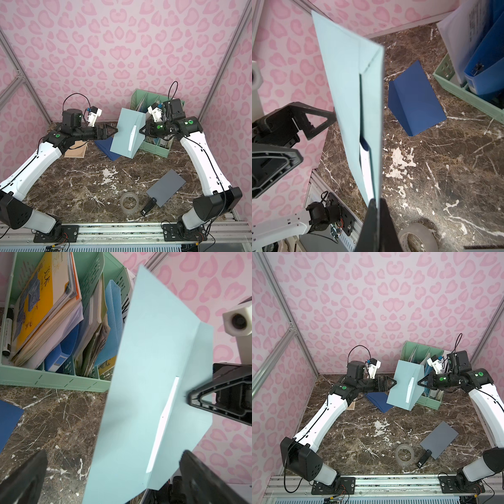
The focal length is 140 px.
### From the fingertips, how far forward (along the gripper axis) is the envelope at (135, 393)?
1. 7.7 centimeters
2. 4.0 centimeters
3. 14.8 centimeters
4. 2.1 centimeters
2

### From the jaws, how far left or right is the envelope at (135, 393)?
right: 1.8 centimeters

